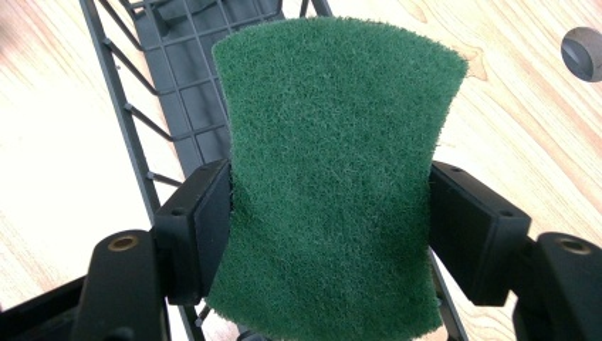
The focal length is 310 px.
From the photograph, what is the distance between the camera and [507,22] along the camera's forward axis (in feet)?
0.830

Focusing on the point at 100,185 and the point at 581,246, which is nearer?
the point at 581,246

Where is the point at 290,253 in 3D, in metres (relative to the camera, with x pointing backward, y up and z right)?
(-0.088, -0.024, -0.003)

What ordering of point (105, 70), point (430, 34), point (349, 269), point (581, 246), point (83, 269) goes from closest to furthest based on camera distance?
point (581, 246) → point (349, 269) → point (105, 70) → point (83, 269) → point (430, 34)

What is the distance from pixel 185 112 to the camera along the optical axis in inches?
6.91

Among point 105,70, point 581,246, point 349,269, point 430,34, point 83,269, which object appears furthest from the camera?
point 430,34

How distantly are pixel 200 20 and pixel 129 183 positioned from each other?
119 mm

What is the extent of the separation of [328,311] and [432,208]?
0.042 metres

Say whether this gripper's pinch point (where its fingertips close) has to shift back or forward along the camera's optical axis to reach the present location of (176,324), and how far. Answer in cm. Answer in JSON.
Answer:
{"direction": "forward", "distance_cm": 8.4}

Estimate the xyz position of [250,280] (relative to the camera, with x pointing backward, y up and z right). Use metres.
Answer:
(-0.091, -0.033, -0.015)

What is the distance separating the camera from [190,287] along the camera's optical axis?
2.77 inches

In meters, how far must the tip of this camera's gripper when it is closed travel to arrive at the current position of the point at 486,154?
0.182

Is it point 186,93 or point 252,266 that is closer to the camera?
point 252,266

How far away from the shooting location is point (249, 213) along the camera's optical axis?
89 mm

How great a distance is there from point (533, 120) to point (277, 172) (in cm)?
25.1

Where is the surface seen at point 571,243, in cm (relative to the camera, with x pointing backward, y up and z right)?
(-6.4, -1.5, 5.6)

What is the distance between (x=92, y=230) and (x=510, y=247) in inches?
8.76

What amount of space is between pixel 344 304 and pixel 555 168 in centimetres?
24.5

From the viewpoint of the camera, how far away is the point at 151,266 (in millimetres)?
59

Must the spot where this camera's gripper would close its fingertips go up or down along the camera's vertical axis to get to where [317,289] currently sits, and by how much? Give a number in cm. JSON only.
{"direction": "down", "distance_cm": 2.8}

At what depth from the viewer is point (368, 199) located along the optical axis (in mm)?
84

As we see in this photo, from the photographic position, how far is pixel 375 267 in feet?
0.286

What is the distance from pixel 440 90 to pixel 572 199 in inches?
9.37

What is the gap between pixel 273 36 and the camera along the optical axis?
80 millimetres

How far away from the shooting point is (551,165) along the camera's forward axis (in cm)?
24.0

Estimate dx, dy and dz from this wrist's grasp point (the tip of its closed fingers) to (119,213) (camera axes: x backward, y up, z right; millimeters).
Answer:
(-88, -22, -127)

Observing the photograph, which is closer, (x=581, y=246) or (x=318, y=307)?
(x=581, y=246)
